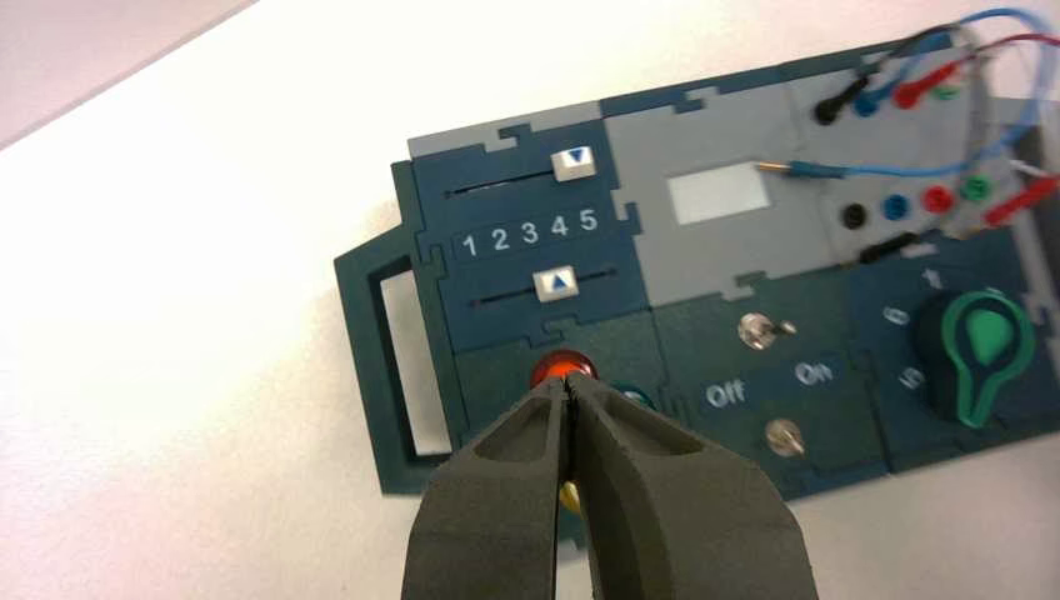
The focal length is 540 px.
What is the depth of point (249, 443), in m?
0.34
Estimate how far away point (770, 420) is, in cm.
26.6
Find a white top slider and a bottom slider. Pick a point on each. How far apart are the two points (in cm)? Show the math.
White top slider: pixel (575, 163), depth: about 25.6 cm
Bottom slider: pixel (555, 283), depth: about 26.2 cm
Offset in the image plane: about 5.7 cm
Depth offset = 26.2 - 25.6 = 0.6 cm
Total distance = sqrt(offset in the image plane^2 + depth offset^2) = sqrt(5.7^2 + 0.6^2) = 5.7 cm
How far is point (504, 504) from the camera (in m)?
0.07
